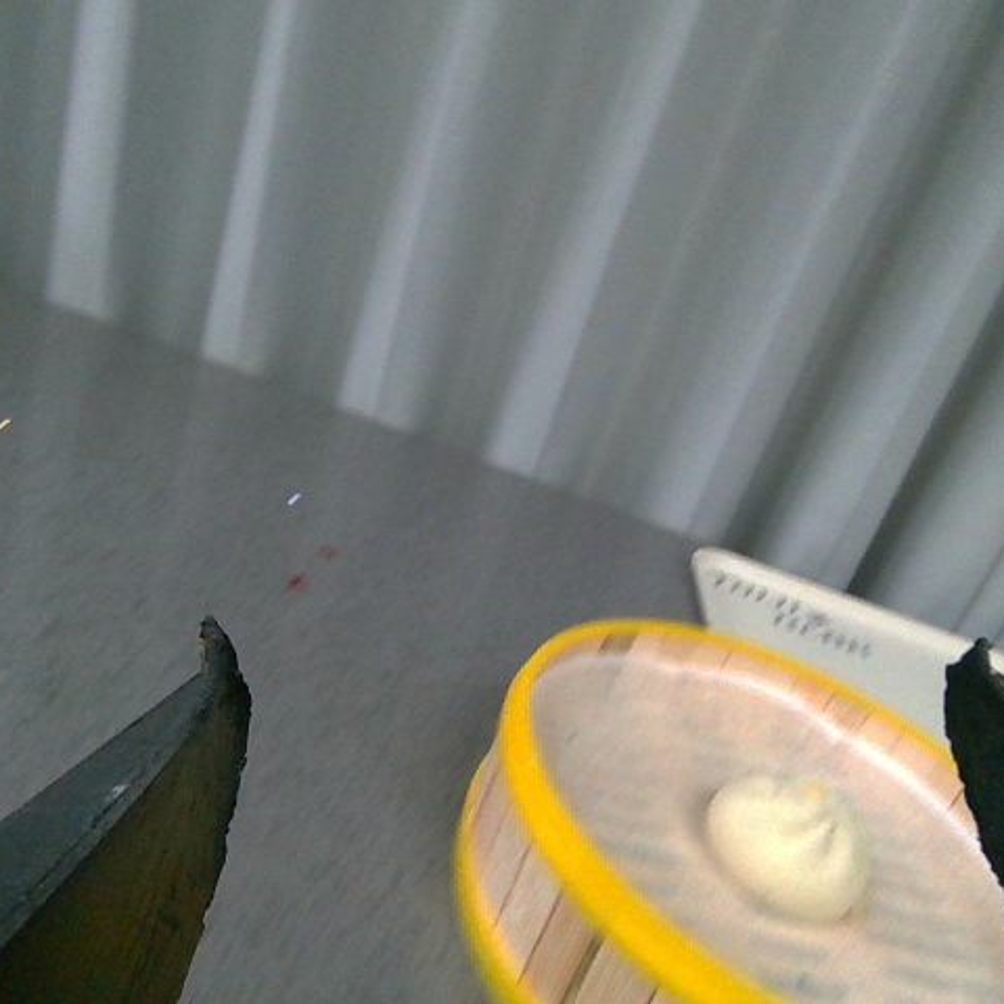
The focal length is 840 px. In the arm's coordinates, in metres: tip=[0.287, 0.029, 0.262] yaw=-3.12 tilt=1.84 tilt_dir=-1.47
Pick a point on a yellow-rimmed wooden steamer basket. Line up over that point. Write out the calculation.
Yellow-rimmed wooden steamer basket: pixel (595, 894)
Going straight down, the gripper lands: below the image
Gap right in the image ≈ 0.045 m
Gap up in the image ≈ 0.096 m
Image right, in the arm's axes = (cos(yaw), sin(yaw)) = (cos(-3.12), sin(-3.12)) = (-1.000, -0.022)
Image up, in the arm's axes = (-sin(yaw), cos(yaw)) = (0.022, -1.000)
Move = gap right * image right + gap up * image up = 0.045 * (-1.000, -0.022) + 0.096 * (0.022, -1.000) = (-0.043, -0.097) m
New position = tip + move = (0.287, 0.029) + (-0.043, -0.097) = (0.244, -0.068) m
Length of the move = sqrt((-0.043)^2 + (-0.097)^2) = 0.106 m
Already lined up (within 0.02 m)? 0.106 >= 0.02, so no
